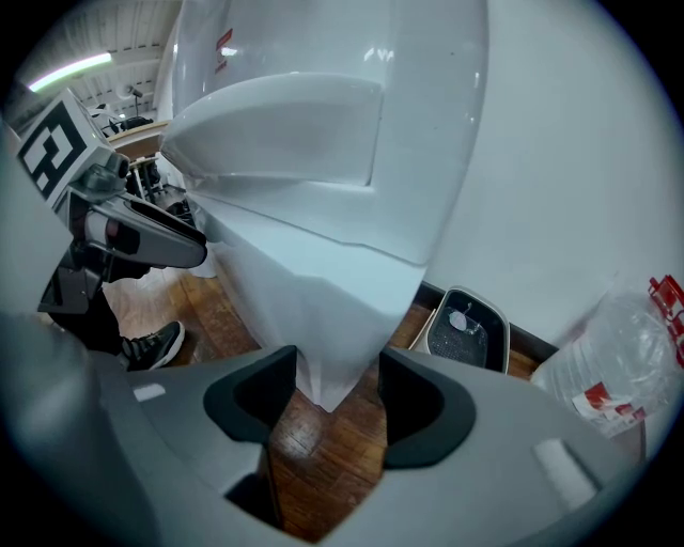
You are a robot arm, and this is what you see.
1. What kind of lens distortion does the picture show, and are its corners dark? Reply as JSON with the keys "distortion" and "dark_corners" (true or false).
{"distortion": "fisheye", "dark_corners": true}
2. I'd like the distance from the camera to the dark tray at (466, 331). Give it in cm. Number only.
31.2
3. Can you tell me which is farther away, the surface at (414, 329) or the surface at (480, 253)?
surface at (414, 329)
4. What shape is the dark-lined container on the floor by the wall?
It is roughly rectangular with rounded corners.
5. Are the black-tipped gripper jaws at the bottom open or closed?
Open, with a visible gap
